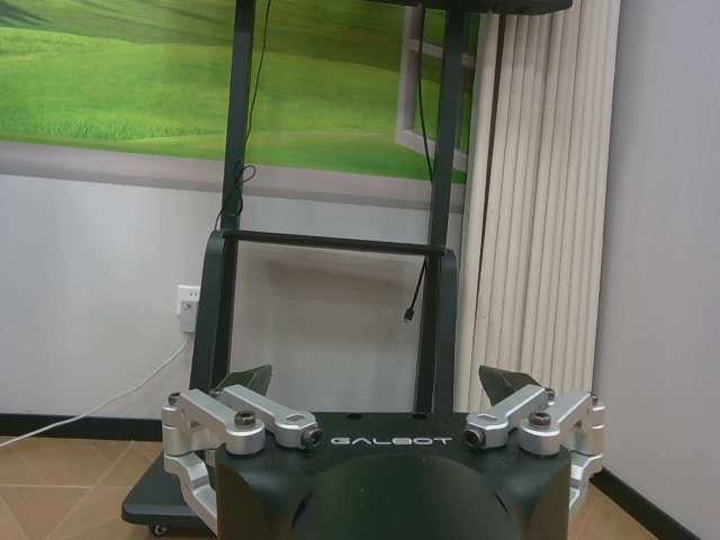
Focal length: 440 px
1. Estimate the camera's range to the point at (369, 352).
around 123.6 cm
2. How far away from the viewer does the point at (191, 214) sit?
around 116.5 cm
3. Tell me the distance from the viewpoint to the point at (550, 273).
around 111.6 cm
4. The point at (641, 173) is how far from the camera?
around 105.6 cm
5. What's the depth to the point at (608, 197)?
around 115.9 cm
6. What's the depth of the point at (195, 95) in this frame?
around 114.4 cm
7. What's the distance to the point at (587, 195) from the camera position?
around 111.7 cm
